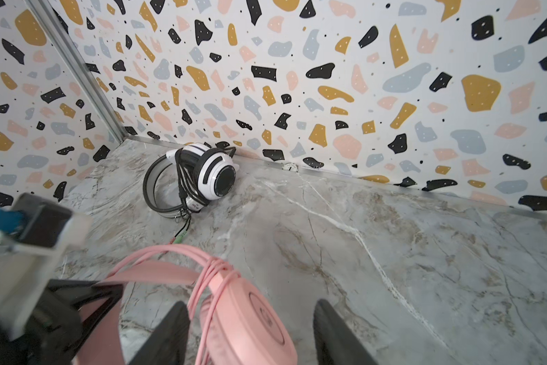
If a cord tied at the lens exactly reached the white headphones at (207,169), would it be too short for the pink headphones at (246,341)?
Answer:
no
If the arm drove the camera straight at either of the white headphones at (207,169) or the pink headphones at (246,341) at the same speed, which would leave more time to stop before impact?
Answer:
the white headphones
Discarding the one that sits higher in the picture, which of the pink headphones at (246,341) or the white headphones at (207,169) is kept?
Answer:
the pink headphones
